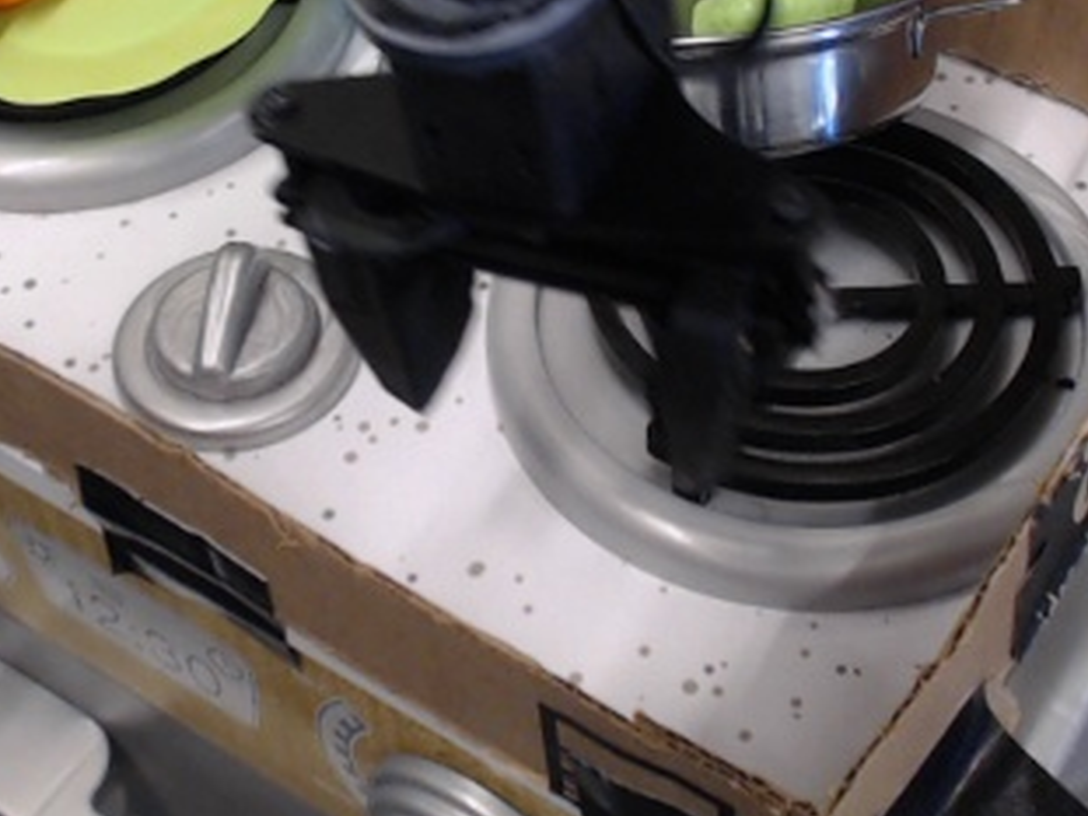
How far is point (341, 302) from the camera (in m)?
0.374
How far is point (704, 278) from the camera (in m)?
0.339
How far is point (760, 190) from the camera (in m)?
0.331
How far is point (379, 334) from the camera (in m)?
0.378
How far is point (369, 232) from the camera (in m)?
0.362
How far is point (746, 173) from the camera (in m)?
0.334
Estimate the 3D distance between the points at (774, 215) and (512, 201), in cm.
4.2
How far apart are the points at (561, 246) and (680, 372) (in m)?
0.029
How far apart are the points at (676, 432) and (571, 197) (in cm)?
5.3
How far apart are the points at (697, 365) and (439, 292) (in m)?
0.066
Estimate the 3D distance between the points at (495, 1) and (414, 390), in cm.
11.2
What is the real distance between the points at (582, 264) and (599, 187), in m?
0.021
